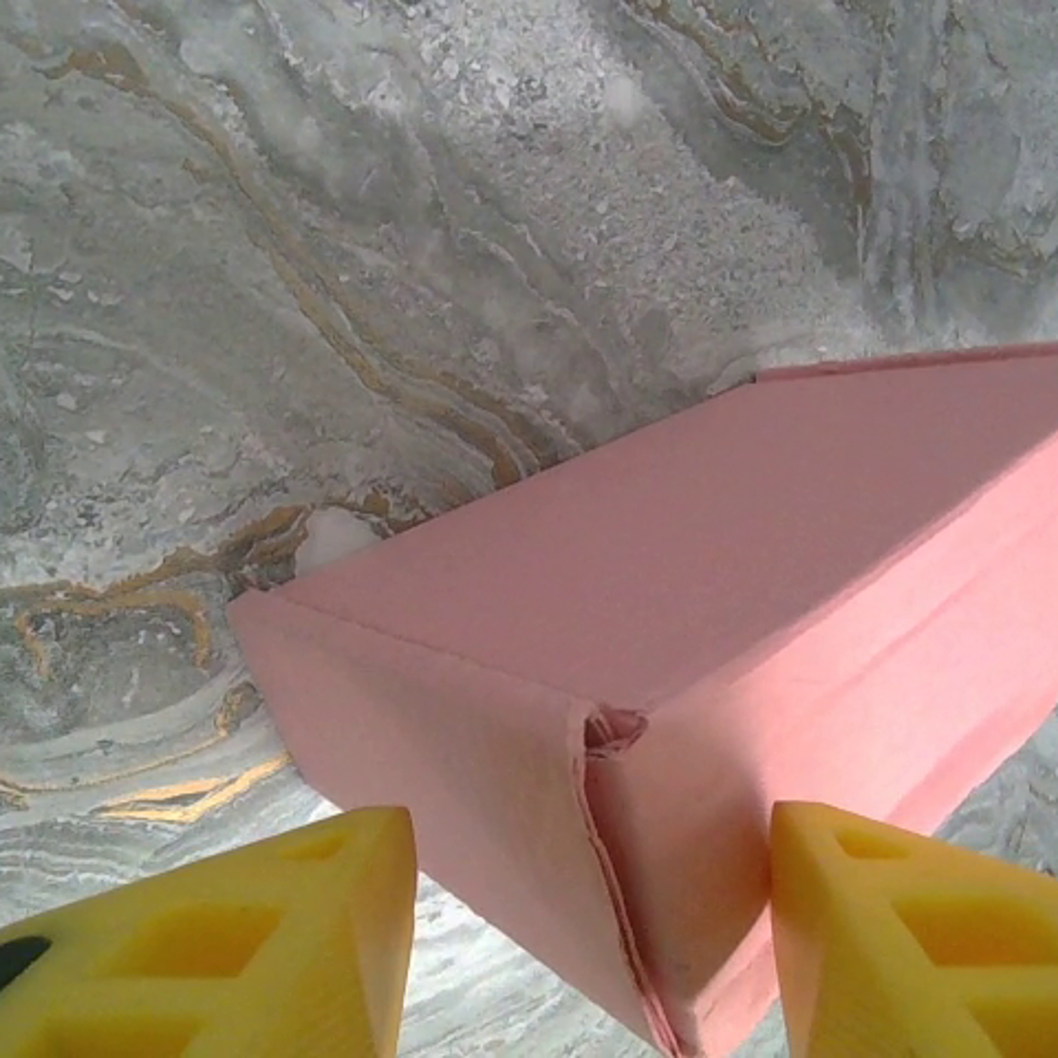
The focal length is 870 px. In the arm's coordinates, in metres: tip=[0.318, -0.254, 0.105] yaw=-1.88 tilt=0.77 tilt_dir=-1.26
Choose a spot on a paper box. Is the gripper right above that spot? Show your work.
Paper box: at (829, 585)
Where the gripper would land: (585, 855)
Offset right in the picture ≈ 0.029 m
Offset up in the picture ≈ 0.028 m
Picture right, in the arm's axes = (cos(yaw), sin(yaw)) = (cos(-1.88), sin(-1.88)) = (-0.304, -0.953)
Picture up, in the arm's axes = (-sin(yaw), cos(yaw)) = (0.953, -0.304)
Move = offset right · picture right + offset up · picture up = 0.029 · (-0.304, -0.953) + 0.028 · (0.953, -0.304) = (0.018, -0.036) m
Goal = tip + move = (0.318, -0.254) + (0.018, -0.036) = (0.336, -0.290) m
Length of the move = √(0.018² + (-0.036)²) = 0.040 m
Lined up (within 0.02 m)? 0.040 ≥ 0.02, so no
